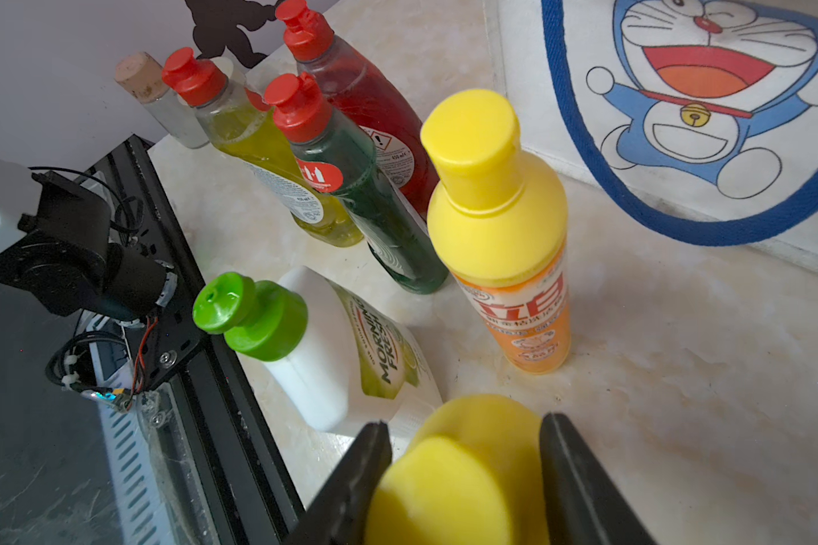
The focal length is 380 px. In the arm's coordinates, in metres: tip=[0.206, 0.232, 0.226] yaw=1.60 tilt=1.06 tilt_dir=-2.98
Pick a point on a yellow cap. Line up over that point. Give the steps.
Yellow cap: at (469, 130)
Where the gripper would land: (467, 441)
Error right in the image: about 0.007 m
Error up in the image: about 0.072 m
Image right, in the arm's axes = (cos(yaw), sin(yaw)) = (cos(1.60), sin(1.60)) = (-0.029, 1.000)
Image up, in the arm's axes = (-sin(yaw), cos(yaw)) = (-1.000, -0.029)
Move = error right * image right + error up * image up = 0.007 * (-0.029, 1.000) + 0.072 * (-1.000, -0.029) = (-0.072, 0.005) m
New position = tip + move = (0.206, 0.232) + (-0.072, 0.005) = (0.134, 0.237) m
Length of the move = sqrt((-0.072)^2 + 0.005^2) = 0.072 m
Lined up before moving (within 0.02 m)? 0.072 >= 0.02, so no
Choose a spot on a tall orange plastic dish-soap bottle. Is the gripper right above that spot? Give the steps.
Tall orange plastic dish-soap bottle: at (496, 218)
Where the gripper would land: (467, 441)
Error right in the image: about 0.011 m
Error up in the image: about 0.061 m
Image right, in the arm's axes = (cos(yaw), sin(yaw)) = (cos(1.60), sin(1.60)) = (-0.029, 1.000)
Image up, in the arm's axes = (-sin(yaw), cos(yaw)) = (-1.000, -0.029)
Move = error right * image right + error up * image up = 0.011 * (-0.029, 1.000) + 0.061 * (-1.000, -0.029) = (-0.061, 0.009) m
New position = tip + move = (0.206, 0.232) + (-0.061, 0.009) = (0.145, 0.241) m
Length of the move = sqrt((-0.061)^2 + 0.009^2) = 0.062 m
Lined up (within 0.02 m)? 0.062 >= 0.02, so no
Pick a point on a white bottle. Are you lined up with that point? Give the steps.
White bottle: at (344, 360)
Where the gripper would land: (467, 441)
Error right in the image: about -0.078 m
Error up in the image: about 0.040 m
Image right, in the arm's axes = (cos(yaw), sin(yaw)) = (cos(1.60), sin(1.60)) = (-0.029, 1.000)
Image up, in the arm's axes = (-sin(yaw), cos(yaw)) = (-1.000, -0.029)
Move = error right * image right + error up * image up = -0.078 * (-0.029, 1.000) + 0.040 * (-1.000, -0.029) = (-0.038, -0.079) m
New position = tip + move = (0.206, 0.232) + (-0.038, -0.079) = (0.168, 0.153) m
Length of the move = sqrt((-0.038)^2 + (-0.079)^2) = 0.088 m
Lined up (within 0.02 m)? 0.088 >= 0.02, so no
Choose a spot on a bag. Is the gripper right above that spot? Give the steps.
Bag: at (713, 82)
Where the gripper would land: (467, 441)
Error right in the image: about 0.144 m
Error up in the image: about 0.199 m
Image right, in the arm's axes = (cos(yaw), sin(yaw)) = (cos(1.60), sin(1.60)) = (-0.029, 1.000)
Image up, in the arm's axes = (-sin(yaw), cos(yaw)) = (-1.000, -0.029)
Move = error right * image right + error up * image up = 0.144 * (-0.029, 1.000) + 0.199 * (-1.000, -0.029) = (-0.203, 0.138) m
New position = tip + move = (0.206, 0.232) + (-0.203, 0.138) = (0.003, 0.370) m
Length of the move = sqrt((-0.203)^2 + 0.138^2) = 0.245 m
Lined up (within 0.02 m)? 0.245 >= 0.02, so no
